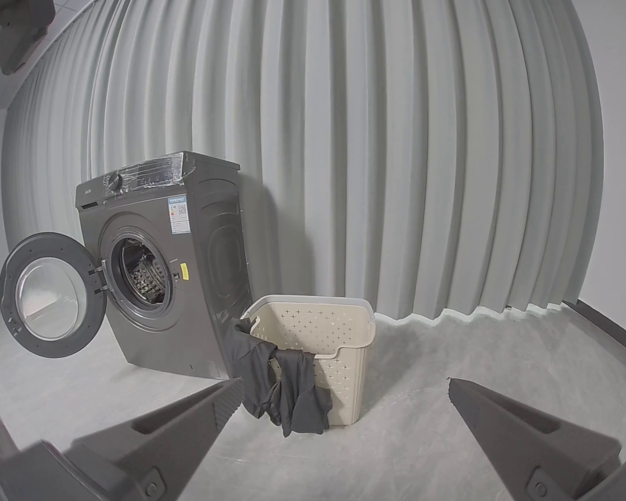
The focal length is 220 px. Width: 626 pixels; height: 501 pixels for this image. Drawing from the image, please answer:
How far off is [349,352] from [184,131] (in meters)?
1.348

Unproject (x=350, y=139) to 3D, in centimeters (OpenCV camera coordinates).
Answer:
(16.5, -52.0, 96.8)

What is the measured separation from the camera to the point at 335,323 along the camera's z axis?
747 millimetres

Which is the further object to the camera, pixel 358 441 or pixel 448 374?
pixel 448 374

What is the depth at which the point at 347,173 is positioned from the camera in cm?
102.4

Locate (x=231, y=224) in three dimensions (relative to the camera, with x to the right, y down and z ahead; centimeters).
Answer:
(-34.1, -11.2, 90.9)

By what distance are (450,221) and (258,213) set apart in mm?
971

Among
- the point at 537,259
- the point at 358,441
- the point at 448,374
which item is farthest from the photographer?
the point at 537,259

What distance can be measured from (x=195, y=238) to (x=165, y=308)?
12.53 inches

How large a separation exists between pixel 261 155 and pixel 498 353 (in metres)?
1.542

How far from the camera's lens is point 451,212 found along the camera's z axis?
945 millimetres

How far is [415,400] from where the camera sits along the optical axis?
63.8 centimetres

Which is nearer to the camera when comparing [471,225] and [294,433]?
[294,433]

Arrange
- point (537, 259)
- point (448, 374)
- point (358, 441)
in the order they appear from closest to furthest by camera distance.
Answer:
1. point (358, 441)
2. point (448, 374)
3. point (537, 259)

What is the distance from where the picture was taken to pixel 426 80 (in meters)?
0.839

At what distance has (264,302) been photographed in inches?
29.76

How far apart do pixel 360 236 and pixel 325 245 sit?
0.181 meters

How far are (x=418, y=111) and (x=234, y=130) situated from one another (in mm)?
865

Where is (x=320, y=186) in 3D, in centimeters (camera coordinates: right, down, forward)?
(3.3, -30.7, 105.0)

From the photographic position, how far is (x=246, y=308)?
3.381 feet

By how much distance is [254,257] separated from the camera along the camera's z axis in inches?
46.62

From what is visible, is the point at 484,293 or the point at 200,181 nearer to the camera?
the point at 200,181

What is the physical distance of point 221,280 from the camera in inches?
31.60
